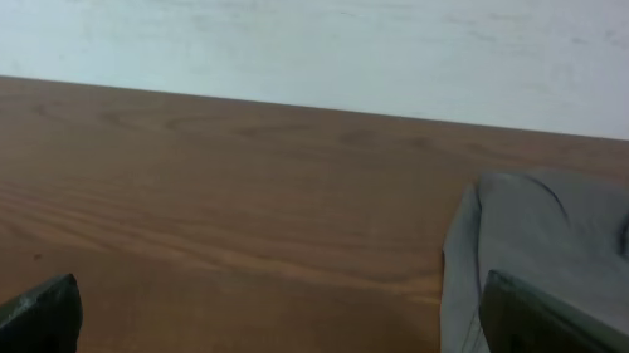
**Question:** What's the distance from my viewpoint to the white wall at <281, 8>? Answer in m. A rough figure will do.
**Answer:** The depth is 0.54 m.

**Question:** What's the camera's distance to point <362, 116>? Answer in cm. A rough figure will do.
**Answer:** Estimated at 60 cm.

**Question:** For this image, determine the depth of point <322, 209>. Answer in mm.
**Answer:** About 406 mm.

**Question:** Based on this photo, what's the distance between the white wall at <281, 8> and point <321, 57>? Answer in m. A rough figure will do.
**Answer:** Looks like 0.09 m.

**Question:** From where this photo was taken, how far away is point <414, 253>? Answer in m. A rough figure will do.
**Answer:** Estimated at 0.36 m.

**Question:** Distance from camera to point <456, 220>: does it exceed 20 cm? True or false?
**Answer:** true

